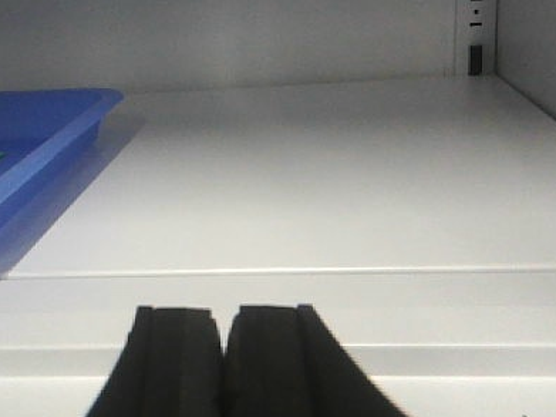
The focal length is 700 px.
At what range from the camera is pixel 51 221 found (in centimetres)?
32.9

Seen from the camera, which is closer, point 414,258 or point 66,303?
point 66,303

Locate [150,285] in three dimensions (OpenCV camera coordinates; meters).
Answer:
(-0.049, 0.029, 0.266)

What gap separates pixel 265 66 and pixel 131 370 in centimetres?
53.5

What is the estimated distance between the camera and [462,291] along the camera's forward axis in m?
0.255

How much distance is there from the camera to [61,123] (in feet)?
1.529

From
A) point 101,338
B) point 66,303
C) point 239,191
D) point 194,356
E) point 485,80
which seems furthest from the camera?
point 485,80

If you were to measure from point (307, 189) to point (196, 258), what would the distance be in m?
0.090

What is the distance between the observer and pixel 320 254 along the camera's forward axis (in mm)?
287

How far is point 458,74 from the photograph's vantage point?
23.53 inches

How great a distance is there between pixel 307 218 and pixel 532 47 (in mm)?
265

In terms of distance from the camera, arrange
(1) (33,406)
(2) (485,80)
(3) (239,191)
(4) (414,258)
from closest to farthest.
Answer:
(1) (33,406) → (4) (414,258) → (3) (239,191) → (2) (485,80)

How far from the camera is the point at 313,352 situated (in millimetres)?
102

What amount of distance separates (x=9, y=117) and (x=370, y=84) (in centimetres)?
28.4

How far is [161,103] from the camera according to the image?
0.564 metres

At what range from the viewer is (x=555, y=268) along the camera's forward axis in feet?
0.878

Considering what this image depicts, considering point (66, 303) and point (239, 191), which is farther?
point (239, 191)

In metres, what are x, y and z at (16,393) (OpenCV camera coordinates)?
(-0.077, 0.055, 0.207)

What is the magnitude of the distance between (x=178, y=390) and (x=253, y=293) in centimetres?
16.9

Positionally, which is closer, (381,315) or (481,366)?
(481,366)

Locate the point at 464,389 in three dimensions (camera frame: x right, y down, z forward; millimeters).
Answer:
(51, 50, 206)

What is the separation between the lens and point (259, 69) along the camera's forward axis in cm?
60.9

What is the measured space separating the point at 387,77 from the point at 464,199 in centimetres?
29.2
